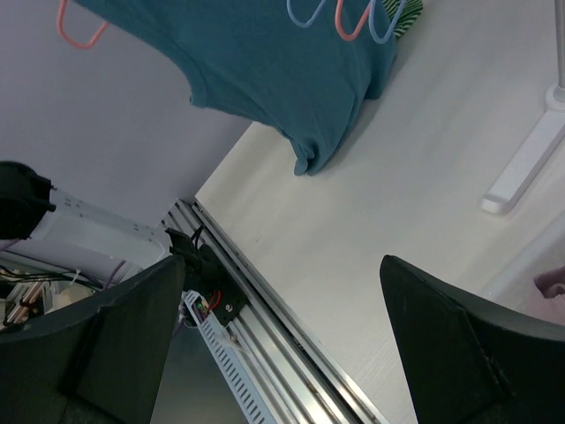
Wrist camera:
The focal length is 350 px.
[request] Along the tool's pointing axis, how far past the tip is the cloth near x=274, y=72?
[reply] Around 14.5 in forward.
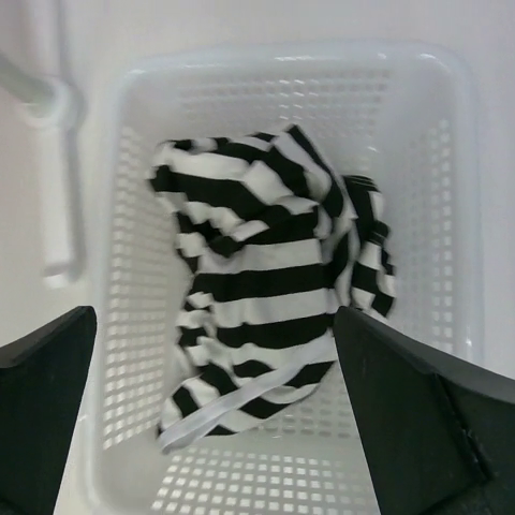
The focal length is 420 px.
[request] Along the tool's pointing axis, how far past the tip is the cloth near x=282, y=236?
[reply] Around 4.9 in forward.
